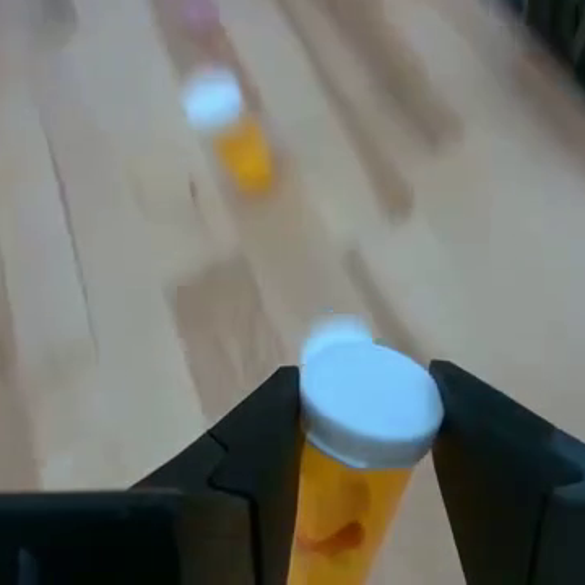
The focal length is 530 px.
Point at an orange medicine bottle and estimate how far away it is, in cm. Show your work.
Pixel: (369, 397)
Opposite edges: (304, 450), (422, 456)
Size in pixels = √((422 - 304)² + (456 - 450)²) = 118 px
Actual size ≈ 2.0 cm
Distance from the camera = focal length · actual size / size in pixels = 530 · 2.0 / 118 = 9.0 cm
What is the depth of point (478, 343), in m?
0.23
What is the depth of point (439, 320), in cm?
23.5
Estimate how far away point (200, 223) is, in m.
0.28
